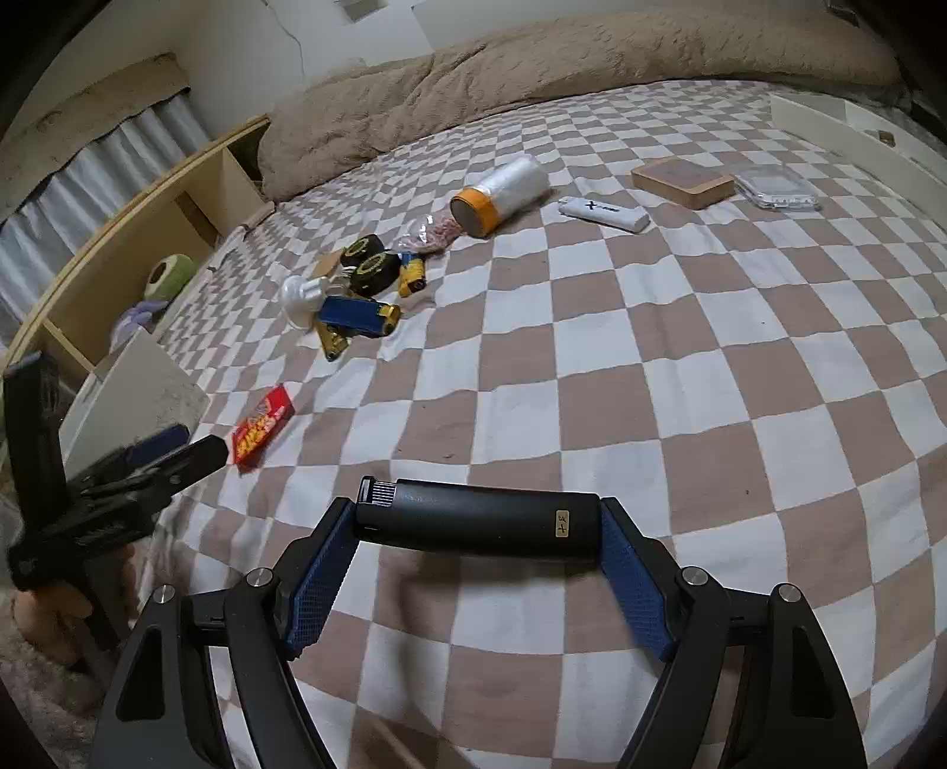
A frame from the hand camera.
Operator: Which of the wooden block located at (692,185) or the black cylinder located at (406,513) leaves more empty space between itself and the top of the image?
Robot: the black cylinder
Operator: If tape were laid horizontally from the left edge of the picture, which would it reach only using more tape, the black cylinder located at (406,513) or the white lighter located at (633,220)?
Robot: the white lighter
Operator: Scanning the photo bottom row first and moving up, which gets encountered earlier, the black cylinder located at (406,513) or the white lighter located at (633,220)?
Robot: the black cylinder
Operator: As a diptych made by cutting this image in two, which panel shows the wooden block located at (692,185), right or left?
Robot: right
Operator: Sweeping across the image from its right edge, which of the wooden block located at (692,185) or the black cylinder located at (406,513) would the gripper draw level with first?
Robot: the wooden block
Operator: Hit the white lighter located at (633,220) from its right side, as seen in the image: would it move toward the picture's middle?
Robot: yes
